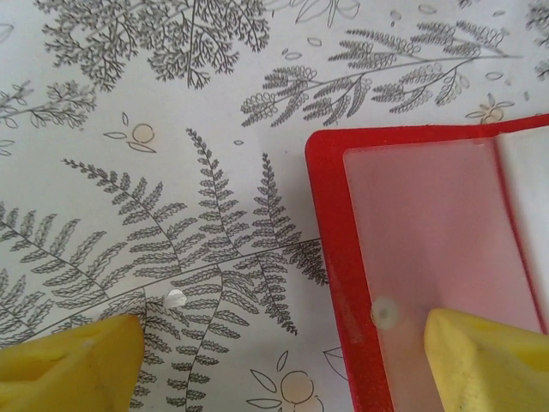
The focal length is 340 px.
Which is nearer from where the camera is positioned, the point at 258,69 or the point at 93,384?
the point at 93,384

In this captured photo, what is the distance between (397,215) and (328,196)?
2.5 centimetres

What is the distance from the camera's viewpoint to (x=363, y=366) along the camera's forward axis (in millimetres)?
107

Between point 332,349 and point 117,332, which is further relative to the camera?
point 332,349

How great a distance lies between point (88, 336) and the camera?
0.078 m

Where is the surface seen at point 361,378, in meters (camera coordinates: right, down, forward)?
(0.027, 0.055, 0.106)

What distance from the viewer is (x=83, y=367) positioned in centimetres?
6.8

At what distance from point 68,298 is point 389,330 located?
0.105 meters

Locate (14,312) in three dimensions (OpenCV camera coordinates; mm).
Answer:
(-84, 34, 106)

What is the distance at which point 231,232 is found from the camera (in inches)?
4.47

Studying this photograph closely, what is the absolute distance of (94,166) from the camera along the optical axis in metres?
0.115

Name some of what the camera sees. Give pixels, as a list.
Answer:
- pale clear pocket [429, 241]

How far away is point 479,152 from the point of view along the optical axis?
0.396 ft

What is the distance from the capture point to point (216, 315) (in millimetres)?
109

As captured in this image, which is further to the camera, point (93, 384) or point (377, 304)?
point (377, 304)

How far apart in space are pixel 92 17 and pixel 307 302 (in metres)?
0.130

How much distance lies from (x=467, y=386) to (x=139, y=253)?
9.9 centimetres

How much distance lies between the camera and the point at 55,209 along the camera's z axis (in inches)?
4.40
